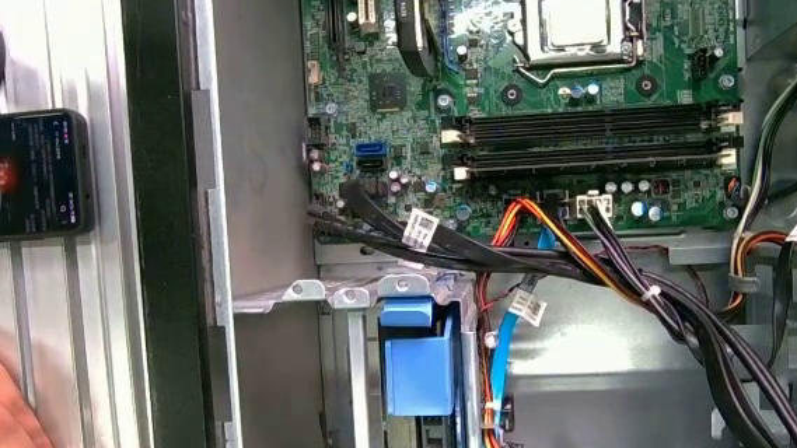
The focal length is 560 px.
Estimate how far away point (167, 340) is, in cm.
17.4
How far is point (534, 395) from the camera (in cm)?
34.1
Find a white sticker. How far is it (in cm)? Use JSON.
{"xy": [422, 226], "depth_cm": 25.0}
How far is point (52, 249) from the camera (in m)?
0.36
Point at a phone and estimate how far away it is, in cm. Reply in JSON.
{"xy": [45, 158], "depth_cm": 34.7}
